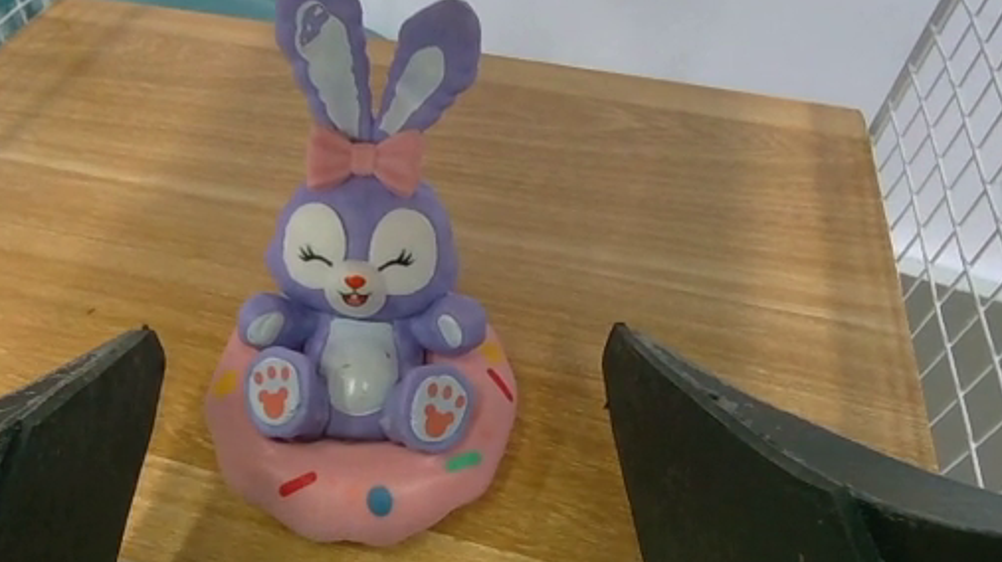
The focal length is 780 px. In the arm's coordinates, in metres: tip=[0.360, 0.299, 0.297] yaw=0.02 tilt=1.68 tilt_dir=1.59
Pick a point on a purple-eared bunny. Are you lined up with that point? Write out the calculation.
Purple-eared bunny: pixel (359, 256)
Going straight down, the gripper lands at: (382, 347)
Offset right in the image ≈ -0.005 m
Offset up in the image ≈ 0.009 m
Image right, in the arm's axes = (cos(yaw), sin(yaw)) = (cos(0.02), sin(0.02)) = (1.000, 0.020)
Image up, in the arm's axes = (-sin(yaw), cos(yaw)) = (-0.020, 1.000)
Move = offset right × image right + offset up × image up = -0.005 × (1.000, 0.020) + 0.009 × (-0.020, 1.000) = (-0.005, 0.009) m
Target = tip + move = (0.360, 0.299) + (-0.005, 0.009) = (0.355, 0.308) m
Length of the move = √((-0.005)² + 0.009²) = 0.010 m
Lined up (within 0.02 m)? 0.010 < 0.02, so yes
